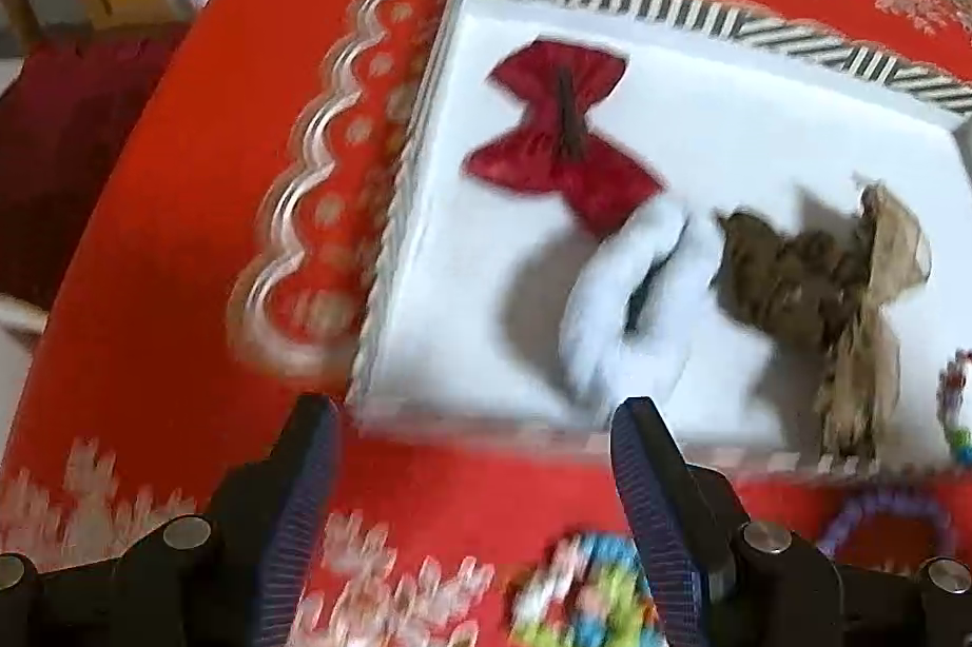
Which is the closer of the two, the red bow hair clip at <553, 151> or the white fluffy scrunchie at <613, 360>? The white fluffy scrunchie
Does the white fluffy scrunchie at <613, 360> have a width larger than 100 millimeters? No
